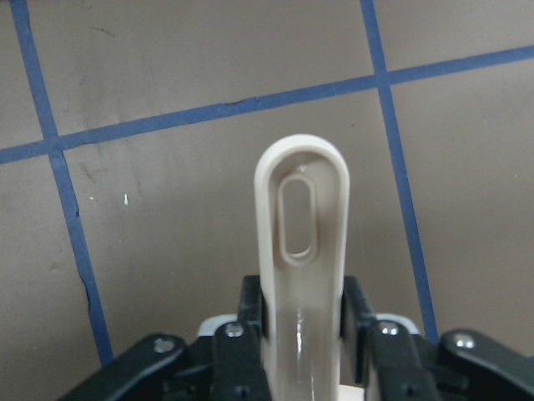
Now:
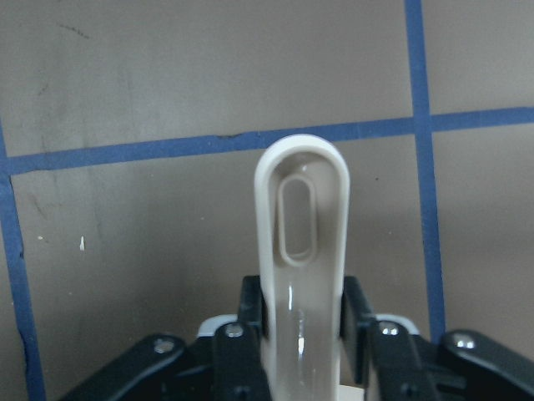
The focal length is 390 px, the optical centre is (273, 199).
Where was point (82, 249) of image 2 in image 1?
[126, 204]
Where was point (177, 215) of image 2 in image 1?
[199, 169]
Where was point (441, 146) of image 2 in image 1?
[399, 95]
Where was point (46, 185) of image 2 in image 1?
[92, 156]
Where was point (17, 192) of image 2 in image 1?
[69, 163]
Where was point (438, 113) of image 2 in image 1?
[393, 69]
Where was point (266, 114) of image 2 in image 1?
[261, 83]
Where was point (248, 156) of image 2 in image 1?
[250, 117]
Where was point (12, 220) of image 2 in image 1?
[67, 186]
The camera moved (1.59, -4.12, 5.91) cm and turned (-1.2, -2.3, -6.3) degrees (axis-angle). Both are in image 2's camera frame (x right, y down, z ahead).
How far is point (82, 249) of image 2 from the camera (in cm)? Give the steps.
Match in image 1: (126, 204)
Lens distortion: small
Corrected for the turn = (126, 204) rotated by (1.2, 2.3, 6.3) degrees = (144, 181)
Shift in y = 181 − 249 = -68 px
Pixels from centre = 181 − 199 = -18 px
Depth = (focal length × move down − pixels from centre × move ahead) ÷ shift = (390 × (-4.12) − (-18) × 5.91) ÷ (-68) = (-1606.8 − (-106.38)) ÷ (-68) = -1500.42 ÷ (-68) = 22.1 cm
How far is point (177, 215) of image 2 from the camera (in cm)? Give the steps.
Match in image 1: (199, 169)
Lens distortion: small
Corrected for the turn = (199, 169) rotated by (1.2, 2.3, 6.3) degrees = (219, 154)
Shift in y = 154 − 215 = -61 px
Pixels from centre = 154 − 199 = -45 px
Depth = (focal length × move down − pixels from centre × move ahead) ÷ shift = (390 × (-4.12) − (-45) × 5.91) ÷ (-61) = (-1606.8 − (-265.95)) ÷ (-61) = -1340.85 ÷ (-61) = 22.0 cm
